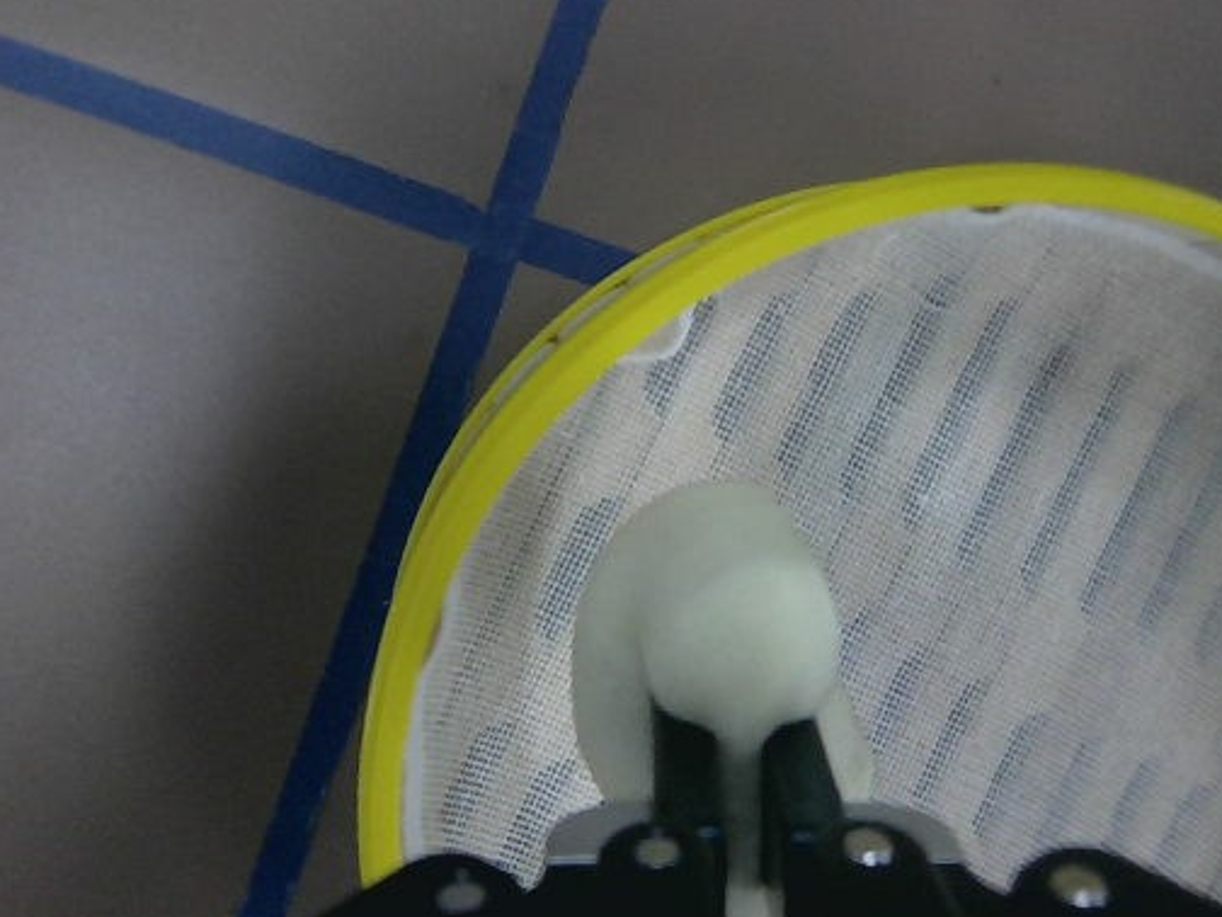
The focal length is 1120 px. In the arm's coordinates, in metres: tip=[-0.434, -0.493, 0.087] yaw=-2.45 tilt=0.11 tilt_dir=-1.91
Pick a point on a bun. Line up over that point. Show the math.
Bun: pixel (721, 617)
Spot straight below the gripper: (659, 596)
Offset right in the image ~ -0.002 m
Offset up in the image ~ 0.024 m
Image right, in the arm's axes = (cos(yaw), sin(yaw)) = (cos(-2.45), sin(-2.45)) = (-0.770, -0.638)
Image up, in the arm's axes = (-sin(yaw), cos(yaw)) = (0.638, -0.770)
Move = offset right * image right + offset up * image up = -0.002 * (-0.770, -0.638) + 0.024 * (0.638, -0.770) = (0.017, -0.017) m
New position = tip + move = (-0.434, -0.493) + (0.017, -0.017) = (-0.417, -0.510) m
Distance to move = sqrt(0.017**2 + (-0.017)**2) = 0.024 m
Already lined up (within 0.02 m)? 0.024 >= 0.02, so no
